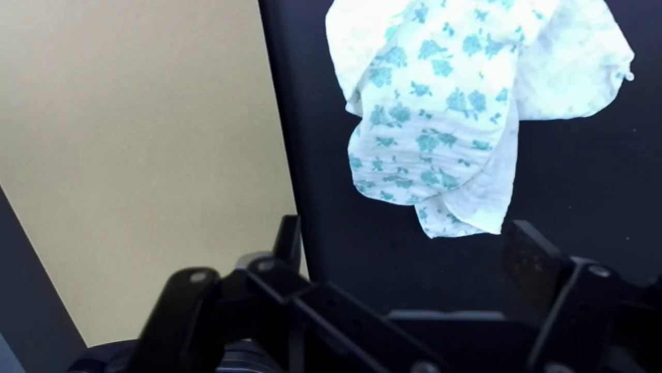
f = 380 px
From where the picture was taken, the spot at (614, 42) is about 250 mm away.
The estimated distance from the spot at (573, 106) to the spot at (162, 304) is 289 mm.
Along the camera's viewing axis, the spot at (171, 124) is 329 mm out.
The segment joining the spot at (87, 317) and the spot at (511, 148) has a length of 499 mm.
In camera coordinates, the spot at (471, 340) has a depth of 88 mm.
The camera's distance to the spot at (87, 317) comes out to 459 mm.
